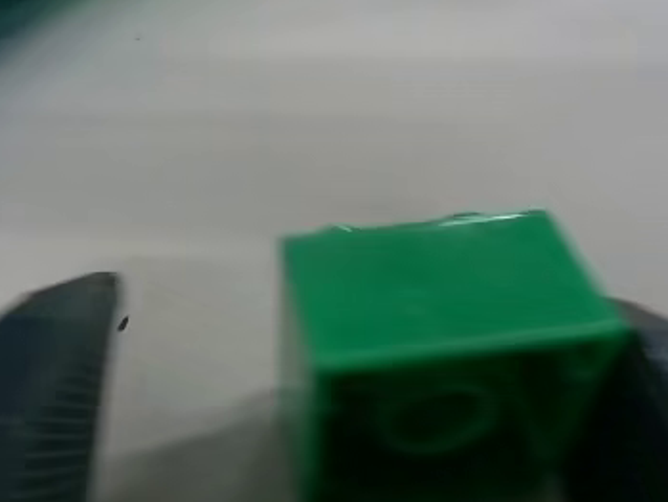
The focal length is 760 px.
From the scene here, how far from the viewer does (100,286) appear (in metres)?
0.094

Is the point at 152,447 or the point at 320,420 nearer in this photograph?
the point at 320,420

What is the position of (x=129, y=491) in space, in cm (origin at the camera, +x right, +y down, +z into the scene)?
(-2.7, 3.1, 9.6)

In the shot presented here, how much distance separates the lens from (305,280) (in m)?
0.083

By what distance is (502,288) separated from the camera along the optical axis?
8.1 cm

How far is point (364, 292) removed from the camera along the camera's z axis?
0.266ft

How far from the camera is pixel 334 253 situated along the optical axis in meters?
0.086

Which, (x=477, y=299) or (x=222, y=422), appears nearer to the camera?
(x=477, y=299)

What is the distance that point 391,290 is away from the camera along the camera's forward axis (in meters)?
0.081

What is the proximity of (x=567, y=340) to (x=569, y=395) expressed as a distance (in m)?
0.011

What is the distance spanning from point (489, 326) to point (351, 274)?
16mm

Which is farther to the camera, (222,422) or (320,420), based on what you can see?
(222,422)

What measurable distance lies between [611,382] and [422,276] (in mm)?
24

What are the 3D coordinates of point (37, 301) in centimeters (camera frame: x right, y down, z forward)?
(-3.4, 0.6, 8.5)

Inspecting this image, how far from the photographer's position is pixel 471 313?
3.09 inches

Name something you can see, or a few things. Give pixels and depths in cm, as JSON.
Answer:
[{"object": "green block", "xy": [439, 347], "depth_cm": 7.6}]

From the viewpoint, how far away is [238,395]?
10.8 centimetres
